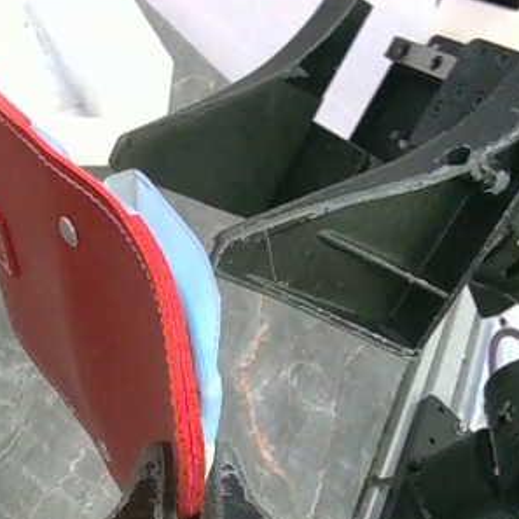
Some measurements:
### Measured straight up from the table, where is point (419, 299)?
Its height is 20.5 centimetres.

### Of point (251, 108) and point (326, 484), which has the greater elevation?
Point (251, 108) is higher.

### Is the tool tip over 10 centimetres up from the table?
yes

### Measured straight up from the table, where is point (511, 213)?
It's 24.0 centimetres up.

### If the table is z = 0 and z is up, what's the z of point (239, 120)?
Its height is 17.6 centimetres.

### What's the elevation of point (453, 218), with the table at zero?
Its height is 22.7 centimetres.

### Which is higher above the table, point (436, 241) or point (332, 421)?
It's point (436, 241).

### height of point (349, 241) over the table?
Its height is 20.9 centimetres.

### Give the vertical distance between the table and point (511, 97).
It's 26.1 centimetres up.

